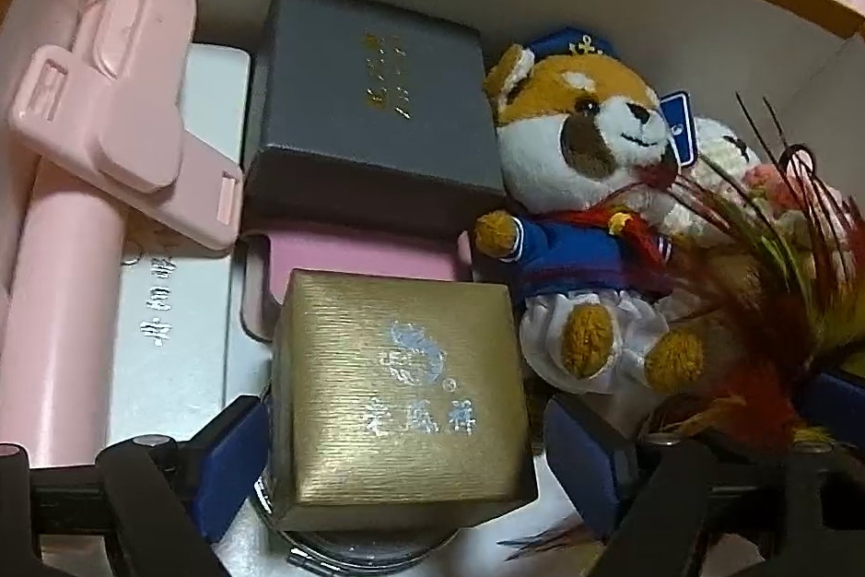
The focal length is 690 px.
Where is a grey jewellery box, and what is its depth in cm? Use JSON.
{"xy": [372, 111], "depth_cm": 19.8}
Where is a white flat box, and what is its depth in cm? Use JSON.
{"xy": [179, 341], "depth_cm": 17.3}
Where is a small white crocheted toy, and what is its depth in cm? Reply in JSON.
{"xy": [722, 157], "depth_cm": 24.2}
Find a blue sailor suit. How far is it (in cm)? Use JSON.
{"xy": [568, 257], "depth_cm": 20.3}
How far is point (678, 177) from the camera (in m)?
0.22
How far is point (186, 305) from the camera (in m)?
0.18
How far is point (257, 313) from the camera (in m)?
0.20
